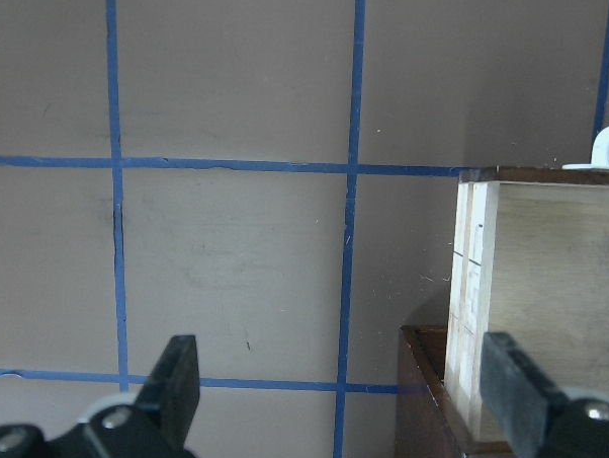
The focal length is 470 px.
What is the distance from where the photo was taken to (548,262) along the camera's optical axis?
0.366 m

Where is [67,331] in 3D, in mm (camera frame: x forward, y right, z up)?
(513, -257, -111)

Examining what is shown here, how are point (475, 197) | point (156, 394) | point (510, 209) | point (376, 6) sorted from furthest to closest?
point (376, 6) > point (510, 209) > point (475, 197) > point (156, 394)

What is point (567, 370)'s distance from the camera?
37.4 cm

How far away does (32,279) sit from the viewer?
50.4 cm

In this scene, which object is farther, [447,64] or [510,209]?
[447,64]

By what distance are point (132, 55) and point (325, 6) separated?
194mm

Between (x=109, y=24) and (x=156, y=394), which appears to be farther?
(x=109, y=24)

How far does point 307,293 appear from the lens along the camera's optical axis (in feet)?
1.639

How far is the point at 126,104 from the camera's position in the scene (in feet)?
1.541

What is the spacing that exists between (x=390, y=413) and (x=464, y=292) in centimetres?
23.5

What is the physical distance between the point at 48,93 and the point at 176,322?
0.873 ft

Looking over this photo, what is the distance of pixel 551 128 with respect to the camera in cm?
46.5

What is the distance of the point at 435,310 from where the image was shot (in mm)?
500

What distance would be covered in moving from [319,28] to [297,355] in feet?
1.096

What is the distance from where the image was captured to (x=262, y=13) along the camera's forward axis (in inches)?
17.80

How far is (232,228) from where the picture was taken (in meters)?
0.489

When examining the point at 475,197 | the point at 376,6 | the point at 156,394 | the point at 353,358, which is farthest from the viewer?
the point at 353,358

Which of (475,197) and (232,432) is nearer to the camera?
(475,197)

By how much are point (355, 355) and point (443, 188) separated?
0.198 meters

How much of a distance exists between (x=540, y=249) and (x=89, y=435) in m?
0.353

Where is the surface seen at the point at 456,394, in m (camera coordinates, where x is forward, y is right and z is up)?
(0.359, 0.115, -0.125)

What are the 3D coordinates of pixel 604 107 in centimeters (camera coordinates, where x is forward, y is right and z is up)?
(46.0, 29.4, 11.9)
